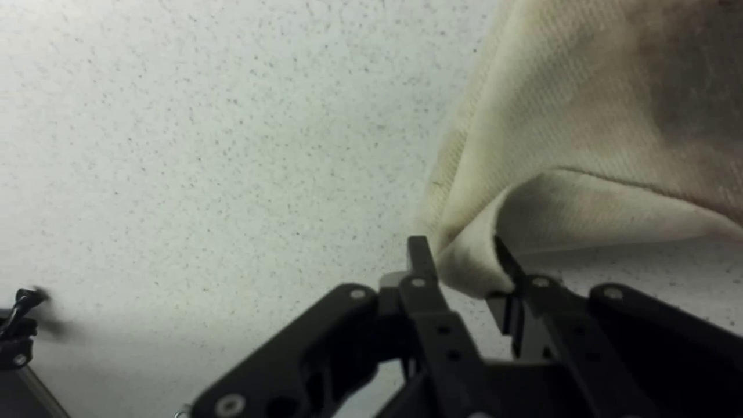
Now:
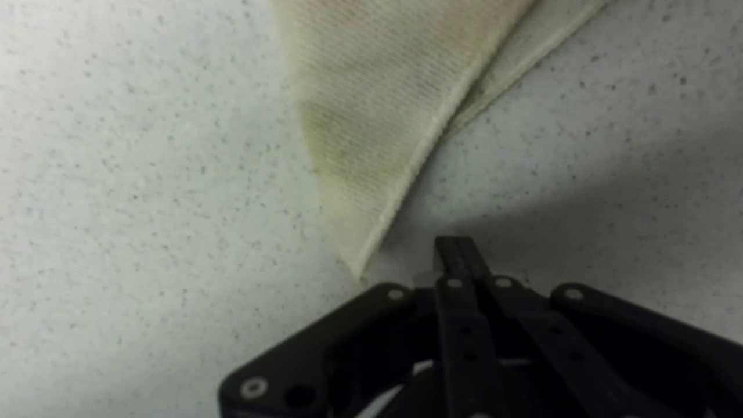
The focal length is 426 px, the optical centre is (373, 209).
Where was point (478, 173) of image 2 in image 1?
hidden
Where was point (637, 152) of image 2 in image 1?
hidden
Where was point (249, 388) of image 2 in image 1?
on the gripper
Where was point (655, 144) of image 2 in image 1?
hidden
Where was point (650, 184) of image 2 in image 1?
hidden
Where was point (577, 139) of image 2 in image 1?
hidden
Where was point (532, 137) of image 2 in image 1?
hidden
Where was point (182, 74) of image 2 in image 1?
[369, 177]
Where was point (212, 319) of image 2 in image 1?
hidden
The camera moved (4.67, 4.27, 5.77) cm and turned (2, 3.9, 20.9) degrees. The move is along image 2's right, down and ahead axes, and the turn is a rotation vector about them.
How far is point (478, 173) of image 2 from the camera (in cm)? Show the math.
Match in image 1: hidden, so can't triangulate
Estimated depth ≈ 15.9 cm
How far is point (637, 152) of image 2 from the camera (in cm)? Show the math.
Match in image 1: hidden, so can't triangulate
Estimated depth ≈ 15.1 cm
